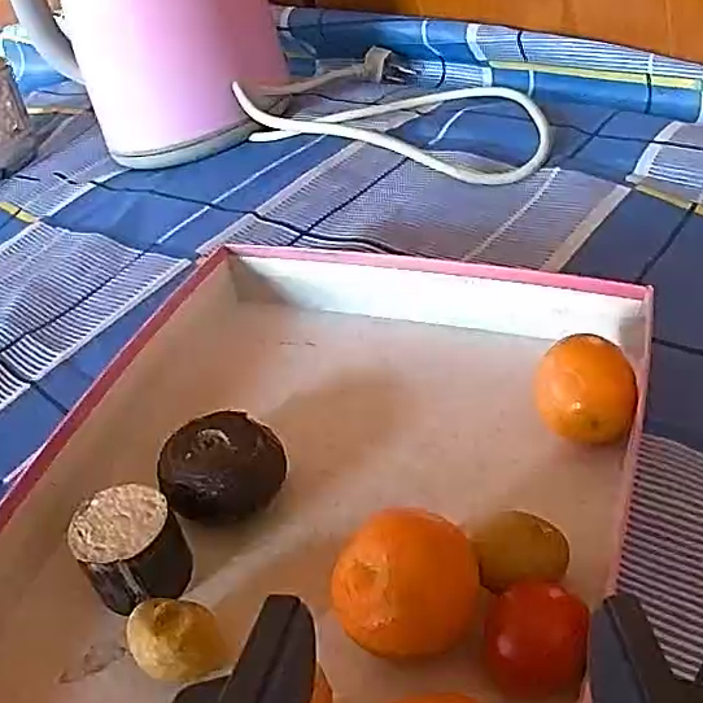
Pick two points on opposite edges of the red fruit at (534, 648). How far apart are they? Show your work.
Real size ≈ 3.0 cm
Endpoints: (531, 696), (540, 581)
Apparent size = √((540 − 531)² + (696 − 581)²) = 115 px
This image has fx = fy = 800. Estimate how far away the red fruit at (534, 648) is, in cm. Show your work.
Distance from the camera = focal length × real size ÷ apparent size = 800 × 3.0 ÷ 115 = 20.9 cm
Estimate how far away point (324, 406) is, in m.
0.297
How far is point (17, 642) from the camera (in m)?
0.222
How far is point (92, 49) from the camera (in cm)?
46.0
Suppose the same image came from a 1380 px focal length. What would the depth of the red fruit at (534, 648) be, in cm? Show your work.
Distance from the camera = focal length × real size ÷ apparent size = 1380 × 3.0 ÷ 115 = 36.0 cm
